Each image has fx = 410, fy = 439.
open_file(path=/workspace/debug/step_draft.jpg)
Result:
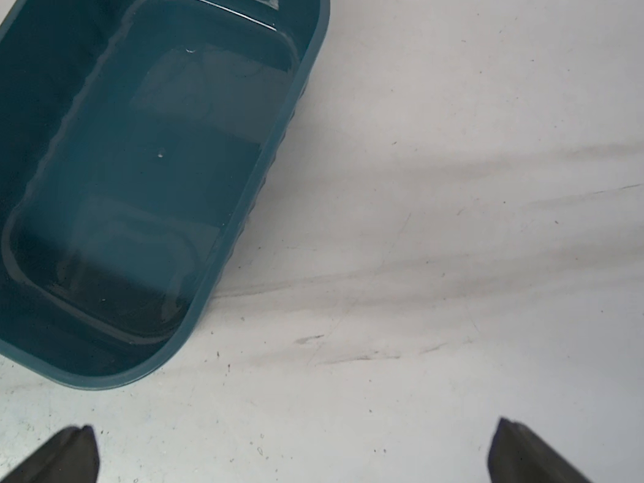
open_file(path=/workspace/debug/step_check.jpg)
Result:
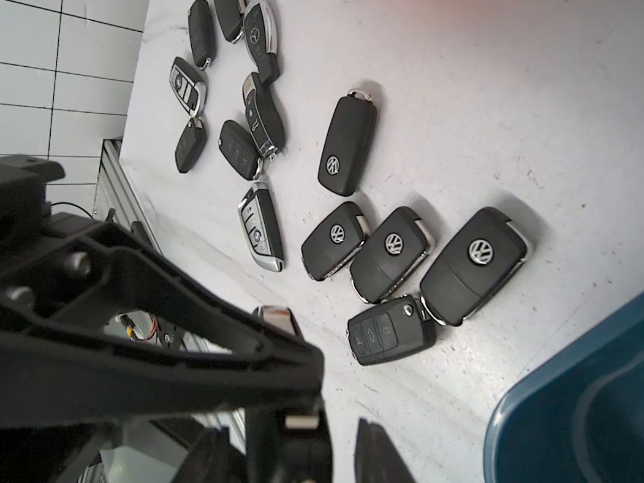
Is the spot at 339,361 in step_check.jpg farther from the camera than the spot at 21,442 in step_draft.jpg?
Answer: Yes.
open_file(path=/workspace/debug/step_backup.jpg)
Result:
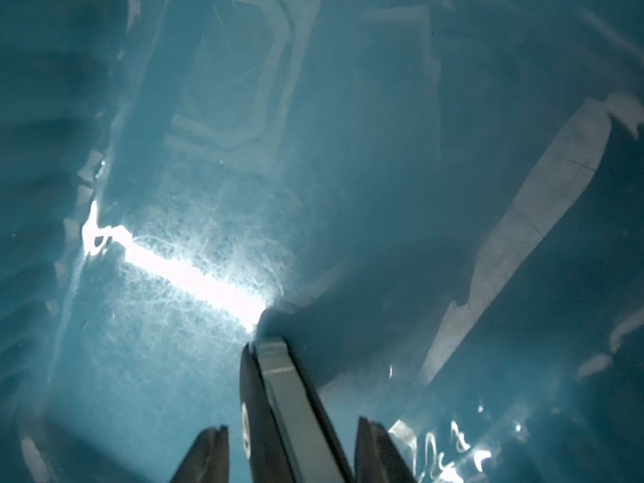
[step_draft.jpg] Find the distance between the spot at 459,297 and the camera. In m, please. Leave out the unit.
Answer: 0.261
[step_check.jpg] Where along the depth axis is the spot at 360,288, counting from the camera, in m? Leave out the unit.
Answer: 0.289
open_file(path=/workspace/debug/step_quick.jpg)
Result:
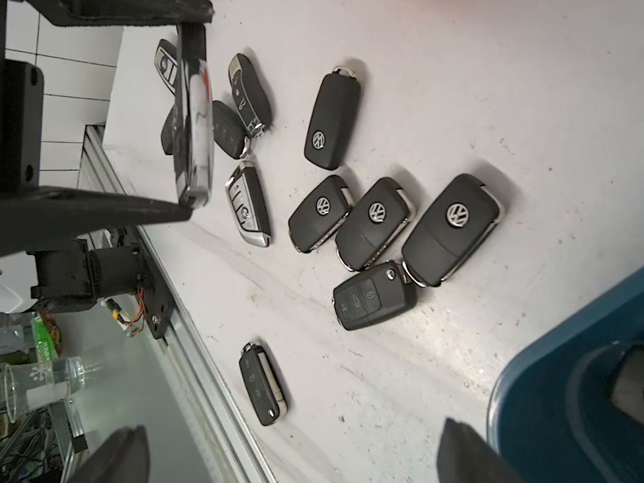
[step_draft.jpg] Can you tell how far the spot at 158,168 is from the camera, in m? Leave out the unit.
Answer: 0.262
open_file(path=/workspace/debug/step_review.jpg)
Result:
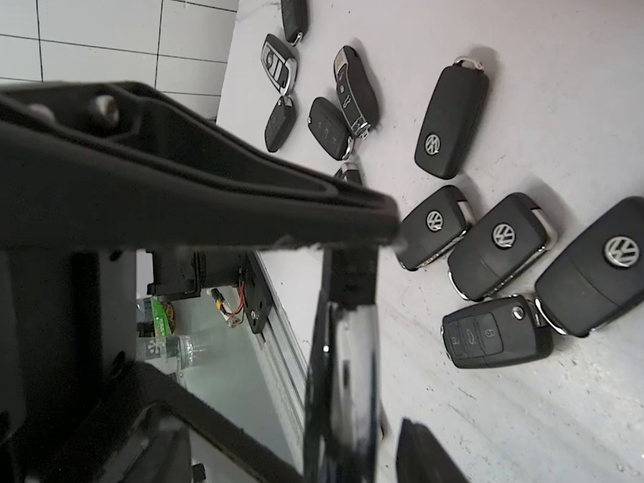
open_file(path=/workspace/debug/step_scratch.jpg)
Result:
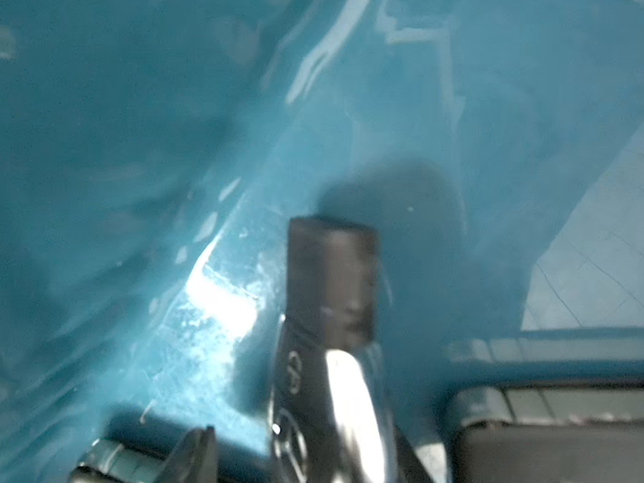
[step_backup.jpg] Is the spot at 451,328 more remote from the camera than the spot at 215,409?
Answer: No.
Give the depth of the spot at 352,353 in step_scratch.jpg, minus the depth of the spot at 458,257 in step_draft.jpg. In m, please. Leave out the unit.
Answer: -0.195
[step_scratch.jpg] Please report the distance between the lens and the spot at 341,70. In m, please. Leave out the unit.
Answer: 0.078
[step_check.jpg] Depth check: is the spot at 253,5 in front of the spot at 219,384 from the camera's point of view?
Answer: No.
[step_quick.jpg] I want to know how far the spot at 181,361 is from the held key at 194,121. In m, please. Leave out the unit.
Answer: 0.427
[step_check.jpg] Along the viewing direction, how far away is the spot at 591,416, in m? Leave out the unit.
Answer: 0.210
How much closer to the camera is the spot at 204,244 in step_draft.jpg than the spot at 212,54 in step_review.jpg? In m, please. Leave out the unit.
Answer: 0.422
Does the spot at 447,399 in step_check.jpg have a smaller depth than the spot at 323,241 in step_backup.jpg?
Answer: No.
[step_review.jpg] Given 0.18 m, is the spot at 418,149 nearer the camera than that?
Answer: No.
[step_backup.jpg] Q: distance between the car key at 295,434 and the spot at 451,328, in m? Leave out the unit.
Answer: 0.050
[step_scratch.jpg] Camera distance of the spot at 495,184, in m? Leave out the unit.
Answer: 0.081
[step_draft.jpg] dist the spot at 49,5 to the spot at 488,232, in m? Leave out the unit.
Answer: 0.297
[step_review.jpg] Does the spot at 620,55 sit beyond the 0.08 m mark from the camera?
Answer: Yes.
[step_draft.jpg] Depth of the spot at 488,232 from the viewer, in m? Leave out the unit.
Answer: 0.268
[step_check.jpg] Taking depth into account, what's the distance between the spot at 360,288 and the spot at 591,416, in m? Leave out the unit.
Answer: 0.136
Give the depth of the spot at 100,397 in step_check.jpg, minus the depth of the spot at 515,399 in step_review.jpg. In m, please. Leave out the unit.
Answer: -0.176
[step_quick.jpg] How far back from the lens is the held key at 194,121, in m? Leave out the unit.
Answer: 0.157
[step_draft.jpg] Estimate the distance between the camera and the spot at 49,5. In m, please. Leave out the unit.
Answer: 0.224
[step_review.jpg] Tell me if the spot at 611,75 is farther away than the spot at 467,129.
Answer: No.
